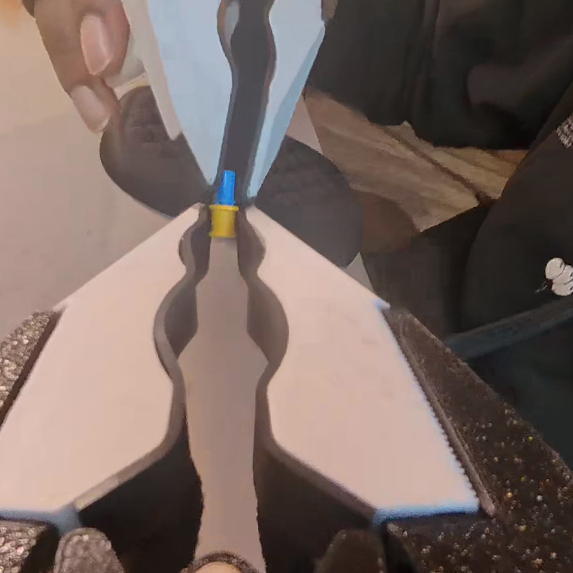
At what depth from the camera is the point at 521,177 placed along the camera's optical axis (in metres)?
0.311

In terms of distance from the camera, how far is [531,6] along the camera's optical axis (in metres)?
0.338

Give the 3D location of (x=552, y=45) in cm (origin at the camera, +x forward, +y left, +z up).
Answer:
(34.2, -16.5, 15.5)

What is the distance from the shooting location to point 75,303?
0.310 ft

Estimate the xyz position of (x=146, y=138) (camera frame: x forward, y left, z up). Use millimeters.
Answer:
(306, 87, 92)

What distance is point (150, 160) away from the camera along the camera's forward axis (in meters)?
0.294

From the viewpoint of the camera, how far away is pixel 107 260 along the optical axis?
0.254 m

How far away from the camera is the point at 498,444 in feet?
0.252

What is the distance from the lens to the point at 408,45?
0.367 metres

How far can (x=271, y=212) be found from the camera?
317mm

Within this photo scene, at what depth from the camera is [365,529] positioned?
0.067m
